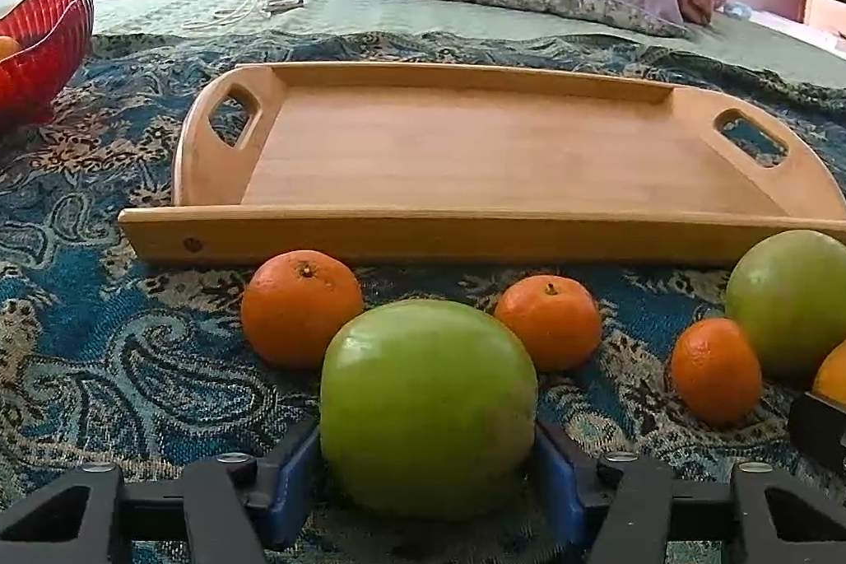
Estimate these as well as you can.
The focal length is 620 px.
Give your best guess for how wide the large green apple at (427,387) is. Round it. approximately 2in
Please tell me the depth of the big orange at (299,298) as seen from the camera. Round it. approximately 7in
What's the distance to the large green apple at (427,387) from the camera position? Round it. approximately 5in
